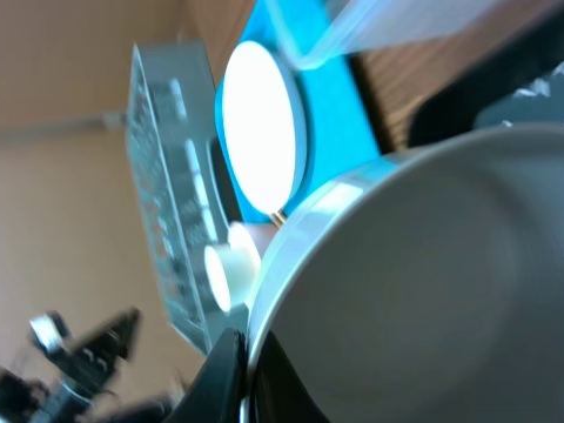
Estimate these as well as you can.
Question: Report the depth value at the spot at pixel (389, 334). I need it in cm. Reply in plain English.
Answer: The distance between the lens and the spot at pixel (389, 334) is 13.7 centimetres.

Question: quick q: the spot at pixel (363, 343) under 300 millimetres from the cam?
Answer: yes

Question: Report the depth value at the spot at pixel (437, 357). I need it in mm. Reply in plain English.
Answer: From the lens, the spot at pixel (437, 357) is about 143 millimetres away.

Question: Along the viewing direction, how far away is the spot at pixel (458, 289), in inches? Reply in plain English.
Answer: The spot at pixel (458, 289) lies at roughly 5.5 inches from the camera.

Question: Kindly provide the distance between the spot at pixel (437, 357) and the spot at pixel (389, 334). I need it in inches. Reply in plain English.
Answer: Straight-line distance, the spot at pixel (437, 357) to the spot at pixel (389, 334): 0.9 inches.

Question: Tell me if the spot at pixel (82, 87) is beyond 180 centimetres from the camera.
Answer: no

